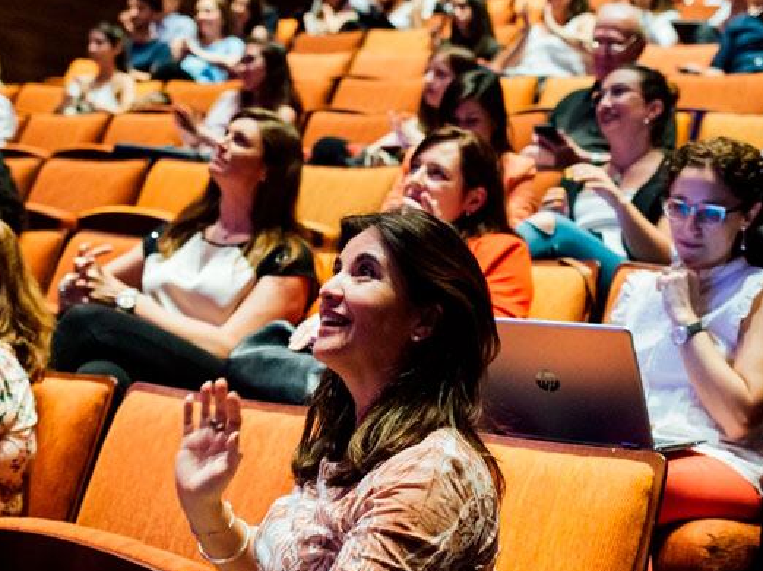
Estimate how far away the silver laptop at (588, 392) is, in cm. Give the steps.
Edge pixels: (482, 424), (695, 442)
Actual size ≈ 22.5 cm
Apparent size = √((695 - 482)² + (442 - 424)²) = 214 px
Focal length ≈ 1290 px
Depth = focal length × actual size / apparent size = 1290 × 22.5 / 214 = 135.6 cm
